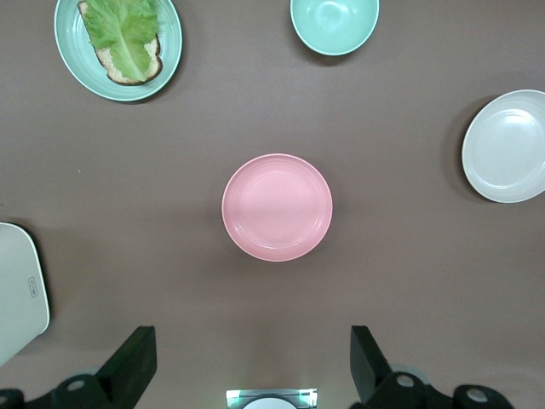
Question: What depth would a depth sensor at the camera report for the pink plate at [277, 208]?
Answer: 612 mm

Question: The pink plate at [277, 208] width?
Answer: 198 mm

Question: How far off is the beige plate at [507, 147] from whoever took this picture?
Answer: 588 mm

